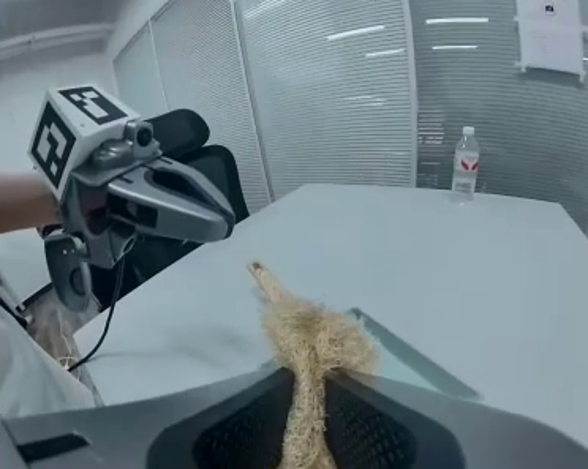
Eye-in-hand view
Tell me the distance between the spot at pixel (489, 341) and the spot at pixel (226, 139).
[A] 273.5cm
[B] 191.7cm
B

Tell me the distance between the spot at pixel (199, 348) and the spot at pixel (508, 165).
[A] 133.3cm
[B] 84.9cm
A

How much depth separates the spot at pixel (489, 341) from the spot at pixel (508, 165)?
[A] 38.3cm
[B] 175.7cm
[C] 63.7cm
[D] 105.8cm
C

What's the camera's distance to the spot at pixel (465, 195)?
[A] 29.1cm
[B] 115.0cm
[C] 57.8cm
C

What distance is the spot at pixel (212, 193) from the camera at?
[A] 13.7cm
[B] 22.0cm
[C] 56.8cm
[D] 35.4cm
B

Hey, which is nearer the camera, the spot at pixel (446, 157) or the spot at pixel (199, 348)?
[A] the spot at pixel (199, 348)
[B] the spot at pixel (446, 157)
A

